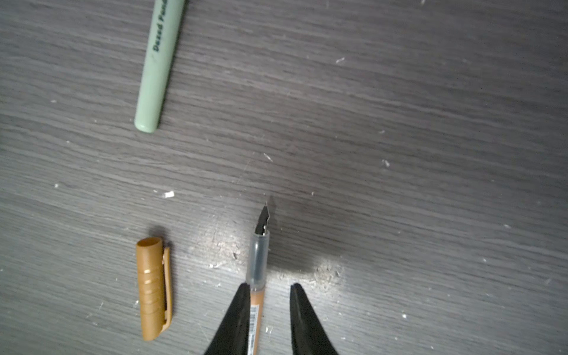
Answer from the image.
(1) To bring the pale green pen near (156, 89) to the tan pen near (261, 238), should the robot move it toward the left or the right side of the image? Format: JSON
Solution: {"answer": "right"}
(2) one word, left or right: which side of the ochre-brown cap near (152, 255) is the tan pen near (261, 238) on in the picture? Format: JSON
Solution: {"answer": "right"}
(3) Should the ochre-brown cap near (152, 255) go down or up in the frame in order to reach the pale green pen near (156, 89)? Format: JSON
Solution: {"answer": "up"}
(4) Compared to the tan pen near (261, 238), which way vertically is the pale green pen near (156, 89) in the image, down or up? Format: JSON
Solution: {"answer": "up"}
